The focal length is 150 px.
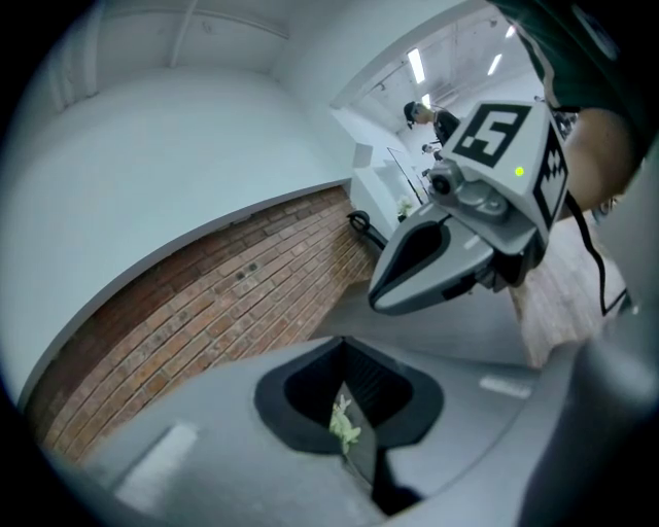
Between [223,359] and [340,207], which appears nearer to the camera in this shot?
[223,359]

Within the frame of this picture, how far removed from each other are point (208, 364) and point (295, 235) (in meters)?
0.752

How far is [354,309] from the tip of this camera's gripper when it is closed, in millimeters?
643

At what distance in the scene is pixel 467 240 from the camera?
0.090 metres

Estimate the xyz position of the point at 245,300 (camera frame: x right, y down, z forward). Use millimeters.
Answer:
(-395, 167, 611)

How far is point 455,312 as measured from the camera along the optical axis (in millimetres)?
367

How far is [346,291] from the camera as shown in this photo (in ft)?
3.145

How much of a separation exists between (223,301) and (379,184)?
1.566 m

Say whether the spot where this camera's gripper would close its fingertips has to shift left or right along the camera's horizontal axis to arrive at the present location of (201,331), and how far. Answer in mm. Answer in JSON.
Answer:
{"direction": "left", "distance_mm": 528}

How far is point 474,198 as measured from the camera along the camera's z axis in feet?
0.270

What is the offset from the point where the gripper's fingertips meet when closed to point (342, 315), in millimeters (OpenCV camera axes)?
(22, 213, 634)

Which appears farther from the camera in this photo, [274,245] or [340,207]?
[340,207]

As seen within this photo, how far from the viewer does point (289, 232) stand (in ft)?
2.817

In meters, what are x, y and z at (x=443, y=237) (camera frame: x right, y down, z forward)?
(0.085, -0.020, 0.108)

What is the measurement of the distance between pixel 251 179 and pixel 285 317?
0.685 meters

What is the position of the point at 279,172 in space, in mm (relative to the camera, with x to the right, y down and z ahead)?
(-313, -495, 761)

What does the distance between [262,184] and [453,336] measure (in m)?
0.936

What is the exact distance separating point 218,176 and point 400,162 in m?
2.346

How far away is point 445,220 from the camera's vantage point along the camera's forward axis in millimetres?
113

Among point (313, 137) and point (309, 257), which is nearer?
point (309, 257)

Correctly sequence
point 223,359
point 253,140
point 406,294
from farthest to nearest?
1. point 253,140
2. point 223,359
3. point 406,294

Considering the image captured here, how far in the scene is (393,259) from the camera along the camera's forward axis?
142 mm

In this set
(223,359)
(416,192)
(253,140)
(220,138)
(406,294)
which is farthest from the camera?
(416,192)

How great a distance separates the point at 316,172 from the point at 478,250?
1.094 m

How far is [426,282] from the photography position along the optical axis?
0.339 feet

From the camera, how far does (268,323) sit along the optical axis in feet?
2.105

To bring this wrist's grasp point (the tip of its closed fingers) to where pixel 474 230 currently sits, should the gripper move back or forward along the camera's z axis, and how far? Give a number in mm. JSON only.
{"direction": "back", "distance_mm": 22}
